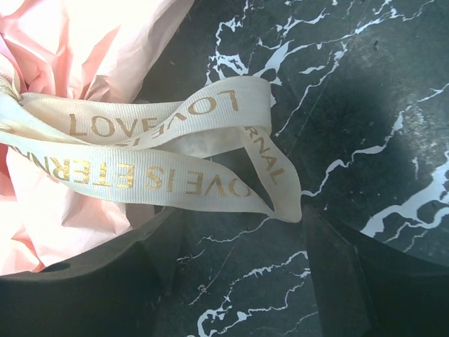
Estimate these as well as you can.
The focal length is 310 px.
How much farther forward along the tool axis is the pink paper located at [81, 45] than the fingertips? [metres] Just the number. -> 0.048
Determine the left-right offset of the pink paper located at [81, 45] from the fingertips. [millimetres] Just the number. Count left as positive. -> +70
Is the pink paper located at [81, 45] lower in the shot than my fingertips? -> no
